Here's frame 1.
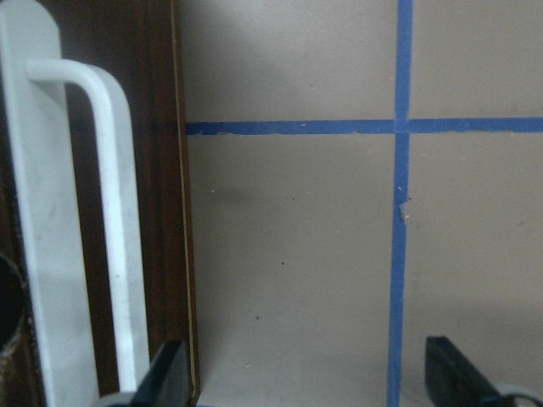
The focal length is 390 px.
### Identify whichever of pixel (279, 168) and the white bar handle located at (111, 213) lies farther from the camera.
pixel (279, 168)

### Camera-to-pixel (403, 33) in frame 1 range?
10.4 inches

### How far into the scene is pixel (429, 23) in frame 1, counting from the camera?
10.2 inches

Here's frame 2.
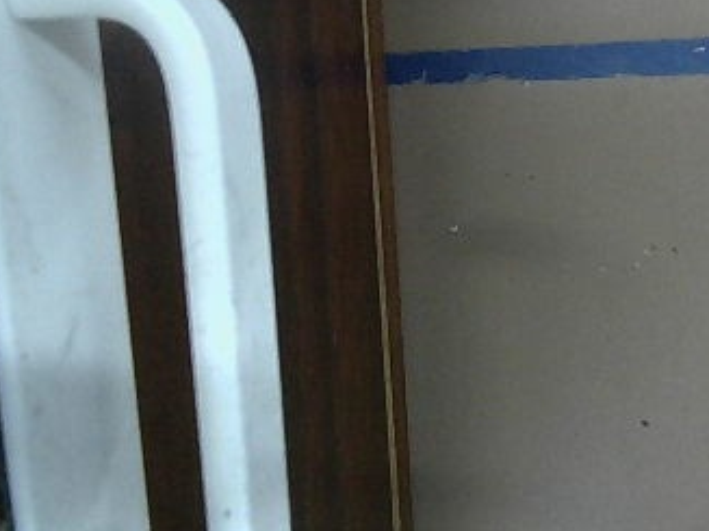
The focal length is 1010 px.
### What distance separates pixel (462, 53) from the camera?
11.2 inches

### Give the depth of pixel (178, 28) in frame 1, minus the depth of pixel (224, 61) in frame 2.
5.9 inches

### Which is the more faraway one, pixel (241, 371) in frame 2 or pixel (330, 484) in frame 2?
pixel (330, 484) in frame 2

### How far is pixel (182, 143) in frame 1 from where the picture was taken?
11.6 inches

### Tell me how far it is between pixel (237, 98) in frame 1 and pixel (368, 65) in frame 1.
3.8 inches

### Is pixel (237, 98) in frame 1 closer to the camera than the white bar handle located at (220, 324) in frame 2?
no

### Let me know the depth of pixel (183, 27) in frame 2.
5.1 inches

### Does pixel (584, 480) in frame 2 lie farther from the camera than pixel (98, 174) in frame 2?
yes

